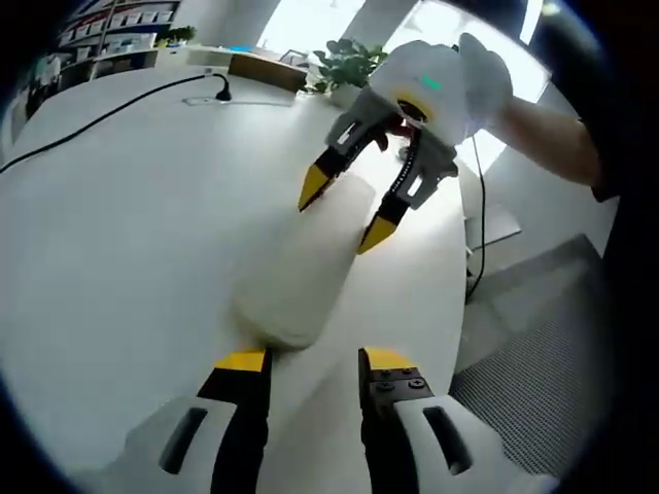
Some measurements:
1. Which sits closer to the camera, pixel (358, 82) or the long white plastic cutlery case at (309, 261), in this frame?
The long white plastic cutlery case at (309, 261).
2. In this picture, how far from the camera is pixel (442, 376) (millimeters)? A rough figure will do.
About 172 millimeters.
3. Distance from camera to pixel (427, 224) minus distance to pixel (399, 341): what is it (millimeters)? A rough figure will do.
About 194 millimeters.
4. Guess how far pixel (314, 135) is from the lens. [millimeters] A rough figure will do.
About 403 millimeters.
